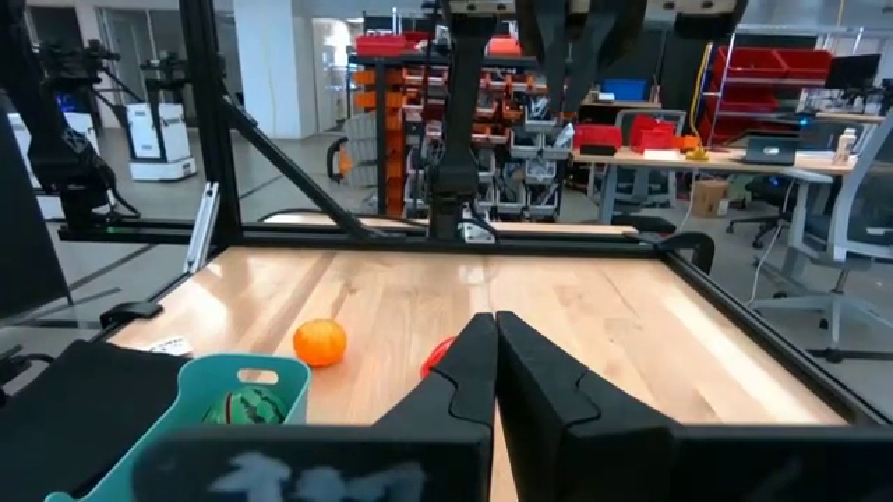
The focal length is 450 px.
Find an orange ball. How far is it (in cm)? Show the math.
Location: (321, 336)
Edge pixels: (293, 343), (345, 343)
Span in pixels = 345 - 293 = 52 px
Actual span: about 5.0 cm
Depth = focal length * actual span / span in pixels = 450 * 5.0 / 52 = 43.3 cm
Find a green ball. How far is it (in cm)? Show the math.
Location: (249, 405)
Edge pixels: (214, 405), (283, 405)
Span in pixels = 283 - 214 = 69 px
Actual span: about 4.6 cm
Depth = focal length * actual span / span in pixels = 450 * 4.6 / 69 = 30.0 cm
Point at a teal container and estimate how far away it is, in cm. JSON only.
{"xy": [209, 374], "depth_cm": 35.7}
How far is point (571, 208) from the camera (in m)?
3.463
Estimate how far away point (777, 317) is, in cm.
232.0
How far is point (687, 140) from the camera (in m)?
2.501
